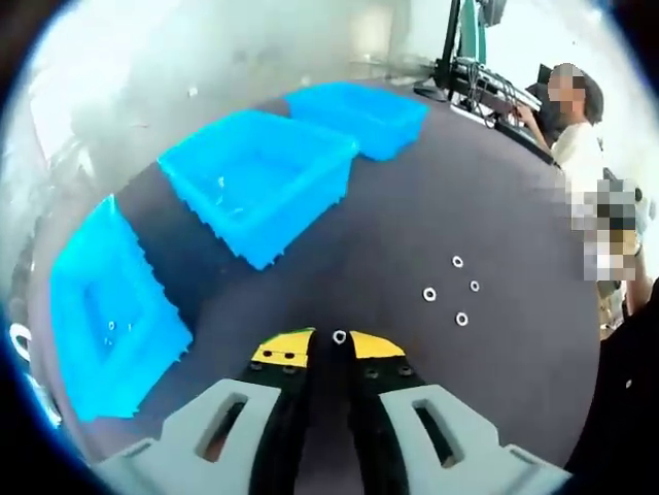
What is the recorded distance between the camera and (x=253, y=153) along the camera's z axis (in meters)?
0.23

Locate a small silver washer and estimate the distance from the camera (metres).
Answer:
(341, 337), 0.120 metres

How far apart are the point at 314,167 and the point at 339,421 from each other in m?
0.15

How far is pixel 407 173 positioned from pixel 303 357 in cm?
20.6

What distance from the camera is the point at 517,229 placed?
0.599 ft

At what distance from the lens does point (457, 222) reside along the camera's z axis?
182mm

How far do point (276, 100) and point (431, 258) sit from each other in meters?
0.42

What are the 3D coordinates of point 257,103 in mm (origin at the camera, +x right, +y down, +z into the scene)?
(-162, -280, 370)

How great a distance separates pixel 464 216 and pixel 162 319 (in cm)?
25.4

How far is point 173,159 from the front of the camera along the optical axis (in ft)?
0.52

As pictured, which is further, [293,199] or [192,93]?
[192,93]

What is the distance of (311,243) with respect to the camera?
0.16m

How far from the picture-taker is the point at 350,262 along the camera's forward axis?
0.500ft

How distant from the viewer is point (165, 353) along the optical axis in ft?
0.29

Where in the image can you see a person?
(578, 156)

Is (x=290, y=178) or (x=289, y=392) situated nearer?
(x=289, y=392)

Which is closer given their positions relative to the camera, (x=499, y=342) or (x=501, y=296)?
(x=499, y=342)

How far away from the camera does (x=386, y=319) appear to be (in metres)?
0.13

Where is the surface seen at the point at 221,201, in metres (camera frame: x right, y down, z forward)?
(-0.107, -0.035, 0.184)
